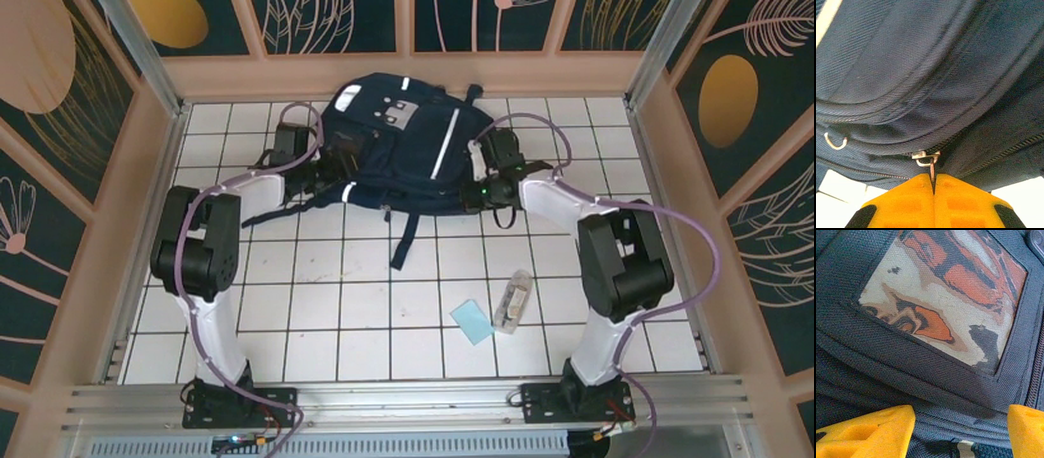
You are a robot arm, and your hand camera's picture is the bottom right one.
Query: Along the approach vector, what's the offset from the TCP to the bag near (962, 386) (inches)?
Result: about 0.5 in
